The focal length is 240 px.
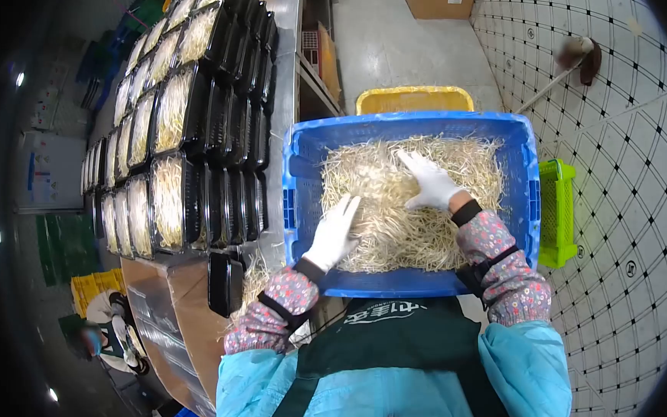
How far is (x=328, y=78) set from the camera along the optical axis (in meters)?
1.005

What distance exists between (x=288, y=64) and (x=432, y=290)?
71.6 centimetres

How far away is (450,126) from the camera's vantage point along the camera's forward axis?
0.478m

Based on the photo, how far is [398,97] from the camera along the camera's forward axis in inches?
31.38

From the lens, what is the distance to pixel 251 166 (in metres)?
0.561

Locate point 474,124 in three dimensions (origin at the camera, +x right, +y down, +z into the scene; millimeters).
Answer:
(318, -192, 441)

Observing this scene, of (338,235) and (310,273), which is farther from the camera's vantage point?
(338,235)

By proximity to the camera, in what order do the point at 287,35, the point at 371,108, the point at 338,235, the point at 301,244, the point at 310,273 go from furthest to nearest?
the point at 371,108
the point at 287,35
the point at 301,244
the point at 338,235
the point at 310,273

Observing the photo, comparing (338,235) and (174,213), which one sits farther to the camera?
(338,235)

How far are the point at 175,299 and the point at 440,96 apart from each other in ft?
3.476

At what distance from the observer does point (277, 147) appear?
612 millimetres

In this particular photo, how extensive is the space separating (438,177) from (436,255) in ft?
0.790

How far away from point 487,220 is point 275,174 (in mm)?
511

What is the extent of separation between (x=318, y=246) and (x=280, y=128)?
0.336 m

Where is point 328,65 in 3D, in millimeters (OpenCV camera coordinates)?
(-35, -701, 1003)

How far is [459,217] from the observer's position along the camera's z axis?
0.379 m

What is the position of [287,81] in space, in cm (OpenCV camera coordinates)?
(-13.6, -36.4, 59.9)

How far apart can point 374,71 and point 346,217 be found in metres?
1.205

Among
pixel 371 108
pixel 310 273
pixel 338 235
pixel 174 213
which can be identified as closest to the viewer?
pixel 174 213

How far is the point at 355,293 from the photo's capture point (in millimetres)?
489

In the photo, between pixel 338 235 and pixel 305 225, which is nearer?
pixel 338 235

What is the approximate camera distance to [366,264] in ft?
1.981

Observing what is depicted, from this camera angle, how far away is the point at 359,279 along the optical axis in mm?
567
